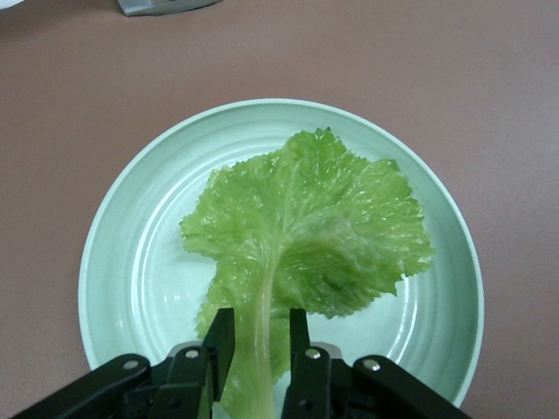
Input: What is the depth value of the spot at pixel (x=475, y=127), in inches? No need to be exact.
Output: About 10 inches
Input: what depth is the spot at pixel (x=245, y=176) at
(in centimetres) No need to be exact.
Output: About 19 centimetres
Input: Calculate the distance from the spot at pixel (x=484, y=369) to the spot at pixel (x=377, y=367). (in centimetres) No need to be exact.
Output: About 11 centimetres
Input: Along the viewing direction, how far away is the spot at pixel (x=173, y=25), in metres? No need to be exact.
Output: About 0.26 metres
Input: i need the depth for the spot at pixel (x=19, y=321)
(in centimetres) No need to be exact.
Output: About 17 centimetres
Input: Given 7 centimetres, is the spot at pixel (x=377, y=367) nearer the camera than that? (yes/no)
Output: No
